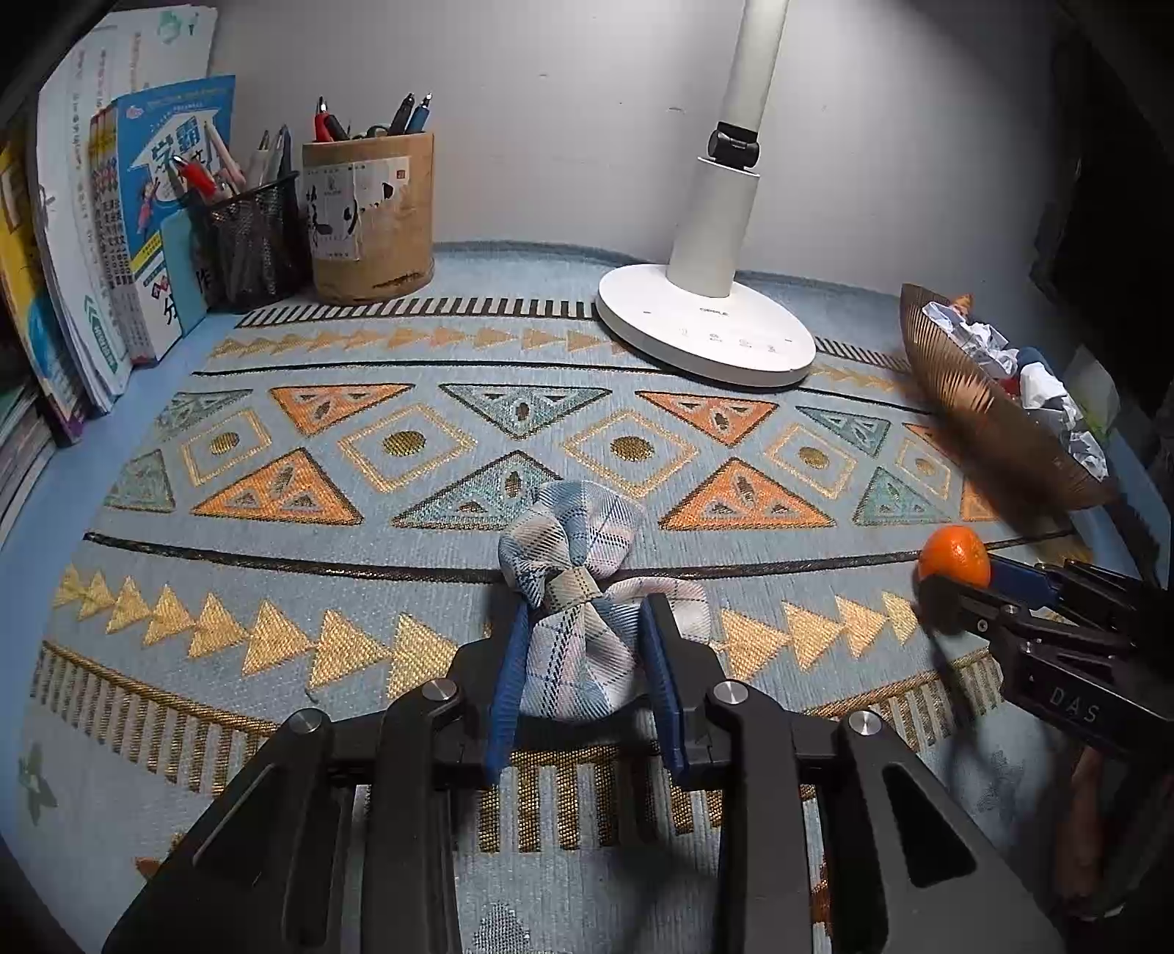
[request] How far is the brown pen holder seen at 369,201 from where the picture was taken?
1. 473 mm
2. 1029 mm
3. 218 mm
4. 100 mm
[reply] 3.
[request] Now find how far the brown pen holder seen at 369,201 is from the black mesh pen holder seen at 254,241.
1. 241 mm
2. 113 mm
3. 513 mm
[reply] 2.
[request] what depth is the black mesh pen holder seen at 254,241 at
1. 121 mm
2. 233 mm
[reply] 2.
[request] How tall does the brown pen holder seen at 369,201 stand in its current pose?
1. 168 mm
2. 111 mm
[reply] 2.
